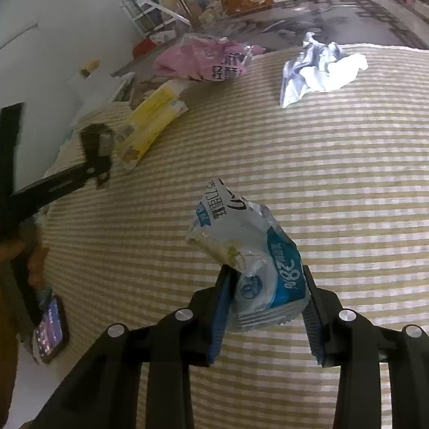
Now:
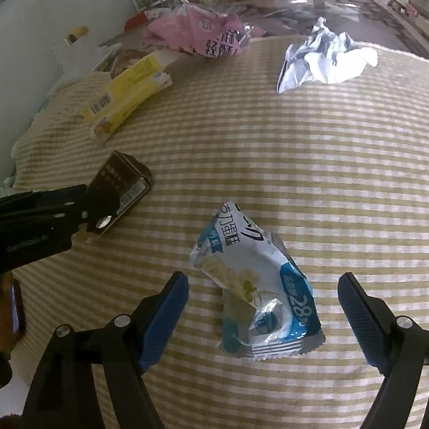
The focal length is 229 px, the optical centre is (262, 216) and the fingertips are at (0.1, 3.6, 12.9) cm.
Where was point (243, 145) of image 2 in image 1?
[257, 159]
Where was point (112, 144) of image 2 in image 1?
[141, 168]
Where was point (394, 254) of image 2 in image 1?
[397, 242]
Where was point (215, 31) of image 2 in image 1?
[218, 57]
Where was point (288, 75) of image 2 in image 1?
[289, 90]
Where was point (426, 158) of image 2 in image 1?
[424, 149]
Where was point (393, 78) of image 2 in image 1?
[388, 76]
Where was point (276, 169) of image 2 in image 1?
[286, 178]
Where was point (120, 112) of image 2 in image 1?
[145, 139]
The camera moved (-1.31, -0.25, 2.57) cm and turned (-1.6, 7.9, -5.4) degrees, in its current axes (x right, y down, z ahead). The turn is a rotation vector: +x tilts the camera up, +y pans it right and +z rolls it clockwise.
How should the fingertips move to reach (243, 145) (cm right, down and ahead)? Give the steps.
In image 1: (257, 159)
Lens distortion: small
Without the rotation = (257, 159) rotated by (1.6, -7.9, 5.4) degrees = (231, 150)
Parallax in x = 231 - 243 = -12 px
Pixels from centre = 231 - 262 = -31 px
Depth = (focal length * move right - pixels from centre * move ahead) / parallax = (229 * (-1.31) - (-31) * 2.57) / (-12) = (-299.99 - (-79.67)) / (-12) = -220.32 / (-12) = 18.4 cm
Right of the camera ≈ -1.5 cm
Down from the camera ≈ -5.9 cm
Offset = (right, down, depth) - fingertips = (-1.5, -5.9, 18.4) - (0.1, 3.6, 12.9) = (-1.6, -9.5, 5.5) cm
If I closed now, would that point be between the fingertips? no
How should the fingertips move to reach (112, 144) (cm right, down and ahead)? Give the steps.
In image 1: (141, 168)
Lens distortion: too large to triangulate
Estimated depth ≈ 21.2 cm
Right of the camera ≈ -17.3 cm
Down from the camera ≈ -8.3 cm
Offset = (right, down, depth) - fingertips = (-17.3, -8.3, 21.2) - (0.1, 3.6, 12.9) = (-17.4, -11.9, 8.3) cm
If I closed now, would that point be between the fingertips? no
